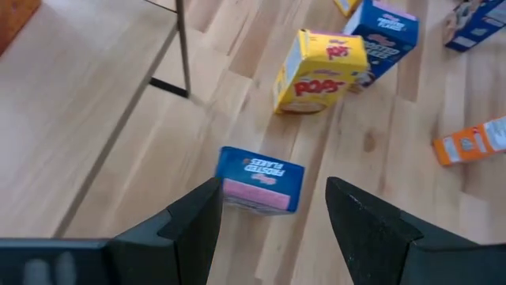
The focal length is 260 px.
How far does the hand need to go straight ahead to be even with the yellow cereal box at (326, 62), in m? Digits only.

0.178

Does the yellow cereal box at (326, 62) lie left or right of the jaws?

right

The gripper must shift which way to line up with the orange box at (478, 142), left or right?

right

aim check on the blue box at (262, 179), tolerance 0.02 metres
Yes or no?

no

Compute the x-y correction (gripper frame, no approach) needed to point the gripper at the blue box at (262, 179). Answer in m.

left 0.004, down 0.041

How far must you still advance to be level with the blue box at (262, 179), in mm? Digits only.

88

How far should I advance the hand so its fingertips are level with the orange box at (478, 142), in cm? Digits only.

21.9

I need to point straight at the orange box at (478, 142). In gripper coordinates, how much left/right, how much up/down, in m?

right 0.284, down 0.055

